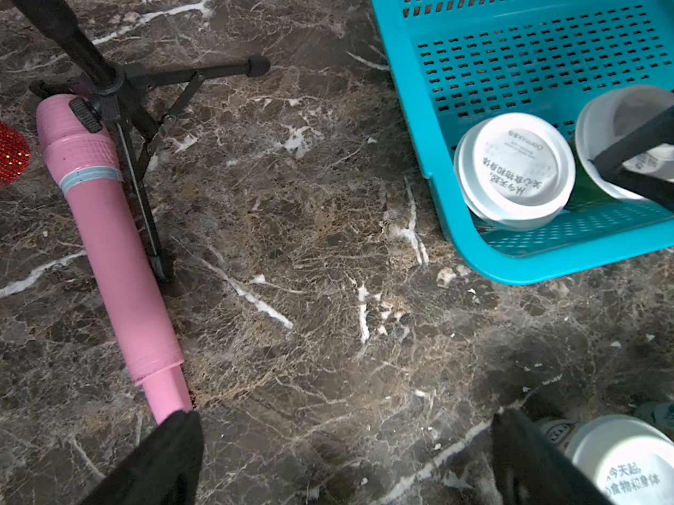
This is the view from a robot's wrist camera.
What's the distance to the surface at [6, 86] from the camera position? 30.1 centimetres
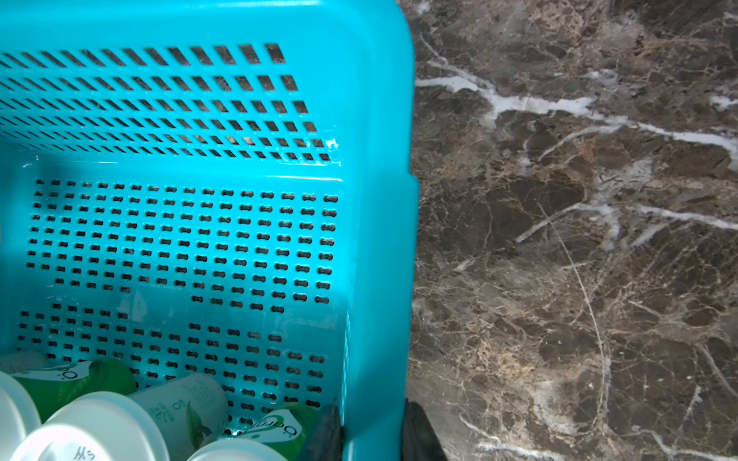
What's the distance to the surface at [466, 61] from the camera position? 19.5 centimetres
